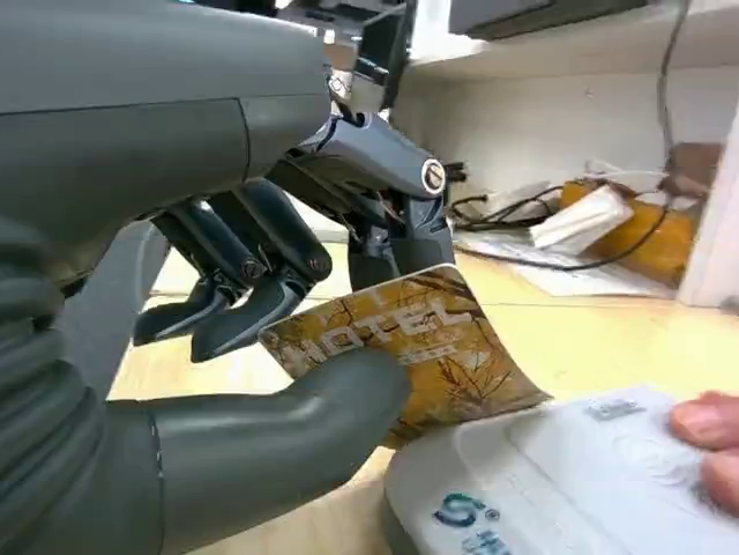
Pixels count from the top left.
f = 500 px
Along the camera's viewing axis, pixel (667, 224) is 47.7 cm out.
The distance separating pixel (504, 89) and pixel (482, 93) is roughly 7.8 cm.
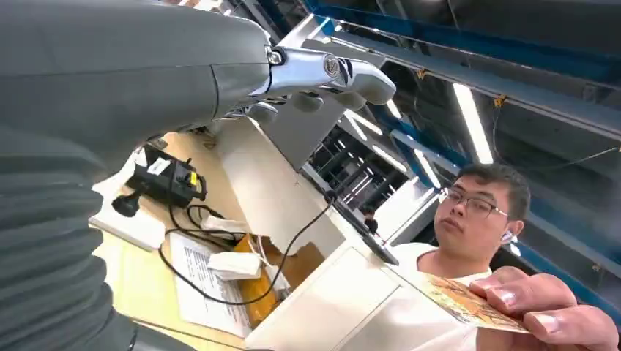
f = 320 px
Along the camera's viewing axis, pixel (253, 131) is 128.7 cm out.
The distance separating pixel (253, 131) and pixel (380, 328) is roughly 91.6 cm.
